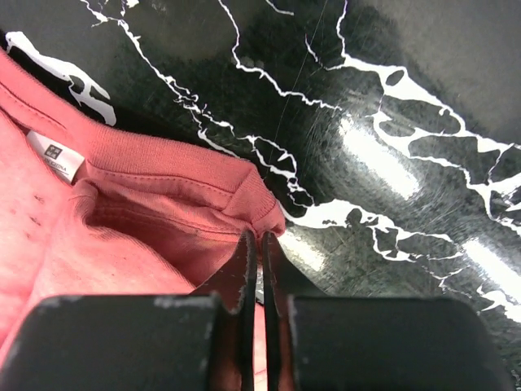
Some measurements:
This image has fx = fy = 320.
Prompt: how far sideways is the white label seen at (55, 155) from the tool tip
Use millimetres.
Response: Left: 92 mm

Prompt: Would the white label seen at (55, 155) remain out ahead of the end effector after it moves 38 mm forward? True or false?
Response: False

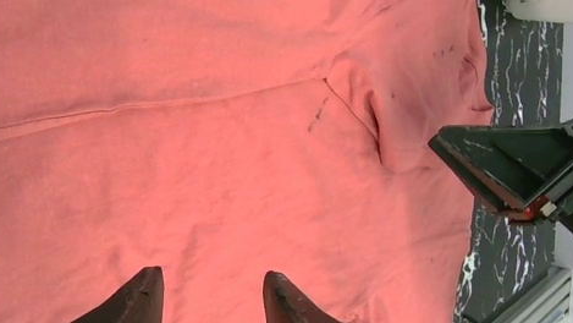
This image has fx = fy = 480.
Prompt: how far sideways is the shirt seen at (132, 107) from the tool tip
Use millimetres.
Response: Left: 51 mm

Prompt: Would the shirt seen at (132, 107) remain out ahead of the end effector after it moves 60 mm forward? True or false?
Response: True

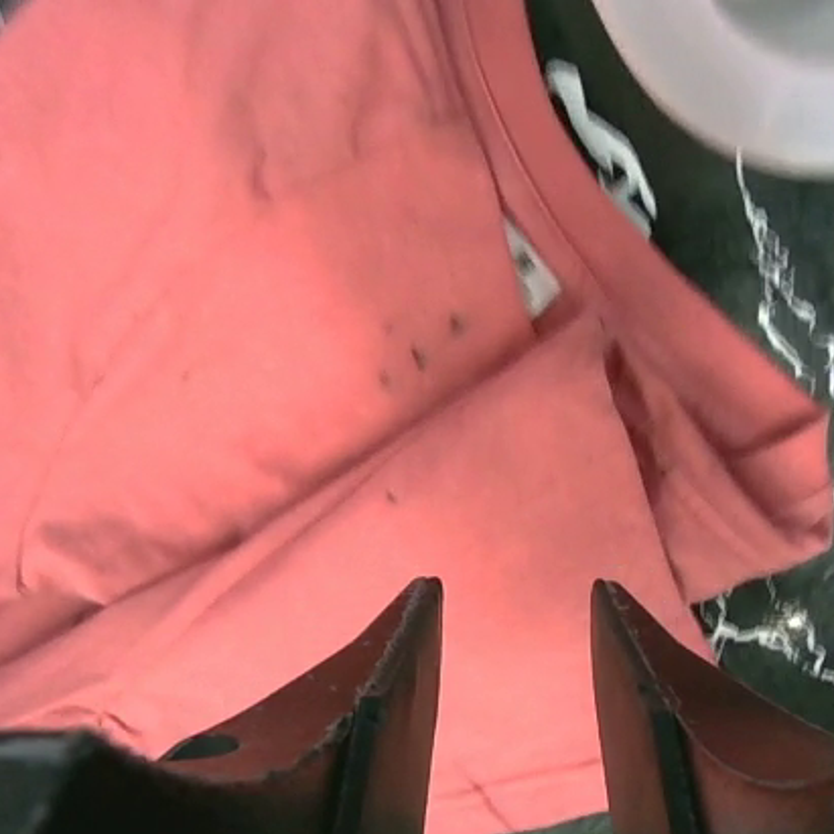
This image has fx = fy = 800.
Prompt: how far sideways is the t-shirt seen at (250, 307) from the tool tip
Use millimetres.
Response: Left: 78 mm

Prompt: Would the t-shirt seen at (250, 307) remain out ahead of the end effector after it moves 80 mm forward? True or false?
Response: True

